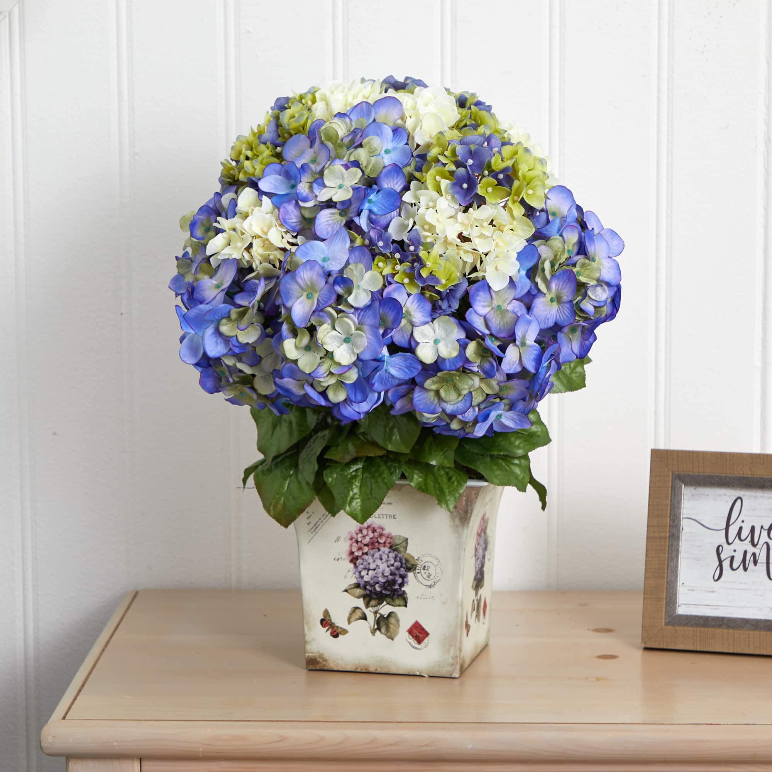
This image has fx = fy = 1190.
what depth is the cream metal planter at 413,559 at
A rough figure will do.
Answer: Roughly 118 cm.
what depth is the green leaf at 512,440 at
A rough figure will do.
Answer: Roughly 117 cm.
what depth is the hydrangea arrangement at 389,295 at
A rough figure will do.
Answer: Roughly 106 cm.
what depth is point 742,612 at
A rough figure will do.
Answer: Roughly 128 cm.
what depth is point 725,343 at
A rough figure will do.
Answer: Roughly 154 cm.
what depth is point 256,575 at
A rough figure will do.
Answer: Roughly 155 cm.
